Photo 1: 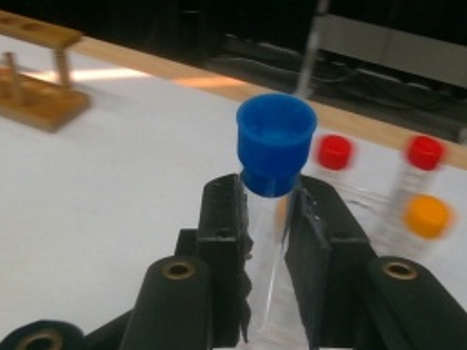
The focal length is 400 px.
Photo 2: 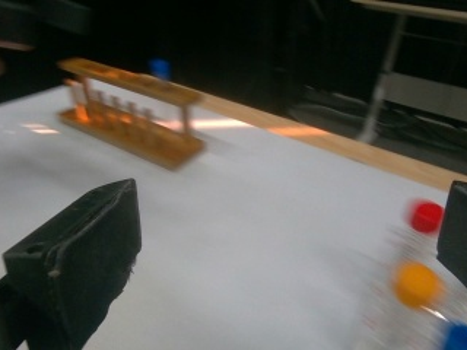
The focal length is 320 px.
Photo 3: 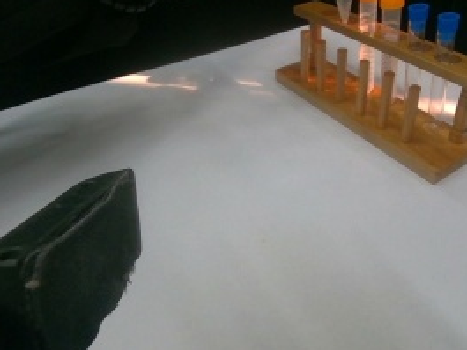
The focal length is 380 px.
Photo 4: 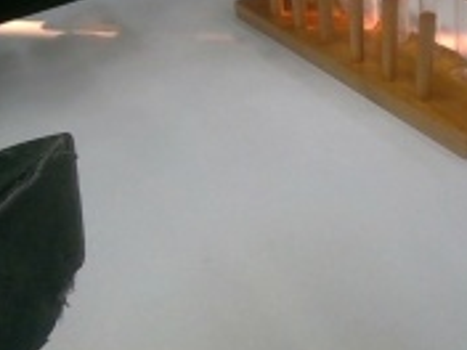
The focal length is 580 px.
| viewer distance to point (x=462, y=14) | 0.321 m |
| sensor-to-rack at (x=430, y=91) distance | 0.335 m |
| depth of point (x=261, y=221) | 0.305 m |
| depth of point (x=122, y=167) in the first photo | 0.374 m |
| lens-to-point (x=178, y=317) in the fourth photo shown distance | 0.271 m |
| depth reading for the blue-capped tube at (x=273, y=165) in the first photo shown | 0.073 m |
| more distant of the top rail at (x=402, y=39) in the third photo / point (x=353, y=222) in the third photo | the top rail at (x=402, y=39) in the third photo |
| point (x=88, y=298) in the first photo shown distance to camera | 0.262 m |
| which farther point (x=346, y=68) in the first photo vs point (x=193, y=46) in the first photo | point (x=346, y=68) in the first photo |
